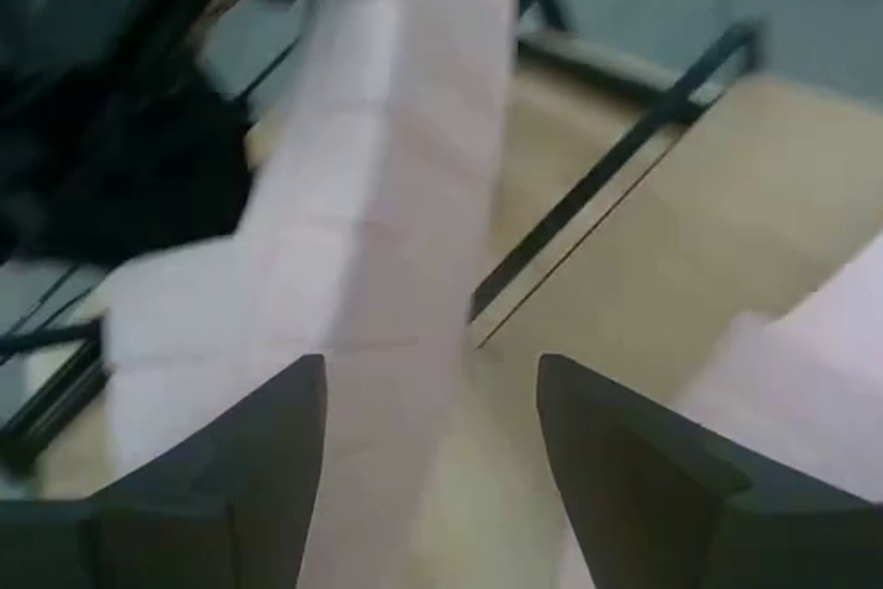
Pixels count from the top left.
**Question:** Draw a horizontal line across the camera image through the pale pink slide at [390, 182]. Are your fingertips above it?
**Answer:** no

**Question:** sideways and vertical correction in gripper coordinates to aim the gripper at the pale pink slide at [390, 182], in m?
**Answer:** 0.010 m to the left, 0.032 m up

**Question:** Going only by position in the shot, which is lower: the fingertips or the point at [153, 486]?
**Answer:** the point at [153, 486]

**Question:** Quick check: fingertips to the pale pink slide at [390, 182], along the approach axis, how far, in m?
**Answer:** 0.022 m

